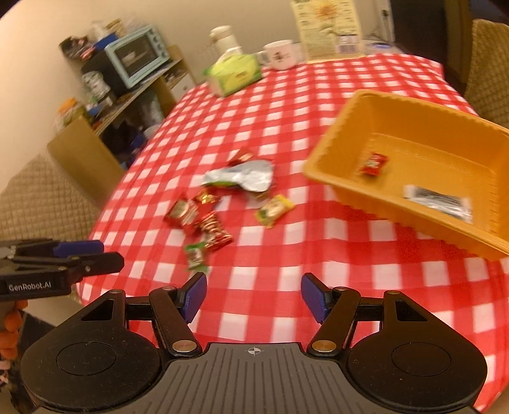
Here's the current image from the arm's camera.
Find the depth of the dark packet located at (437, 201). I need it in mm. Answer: 204 mm
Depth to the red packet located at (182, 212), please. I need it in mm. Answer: 311 mm
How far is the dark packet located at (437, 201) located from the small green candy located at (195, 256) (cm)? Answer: 29.1 cm
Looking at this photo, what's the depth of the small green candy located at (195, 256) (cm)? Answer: 27.9 cm
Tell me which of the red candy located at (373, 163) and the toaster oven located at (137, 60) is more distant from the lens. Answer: the toaster oven
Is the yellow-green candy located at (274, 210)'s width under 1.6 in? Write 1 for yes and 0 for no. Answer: 1
